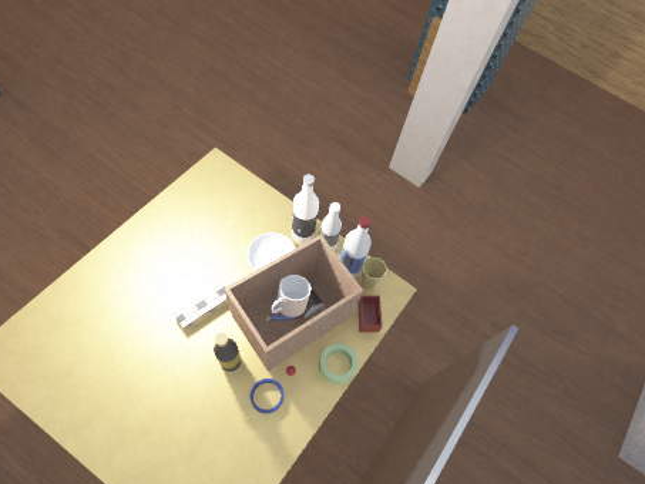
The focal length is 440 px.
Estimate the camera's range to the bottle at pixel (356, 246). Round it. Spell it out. Four feet.
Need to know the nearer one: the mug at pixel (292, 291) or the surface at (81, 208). The mug at pixel (292, 291).
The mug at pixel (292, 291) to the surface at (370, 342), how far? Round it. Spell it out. One foot.
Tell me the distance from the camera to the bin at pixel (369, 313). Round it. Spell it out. Four feet.
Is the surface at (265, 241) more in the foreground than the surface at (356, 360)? No.
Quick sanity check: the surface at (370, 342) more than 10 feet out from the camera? No.
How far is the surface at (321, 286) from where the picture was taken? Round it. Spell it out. Five feet.
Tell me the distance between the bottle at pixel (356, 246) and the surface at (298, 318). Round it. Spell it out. One foot.
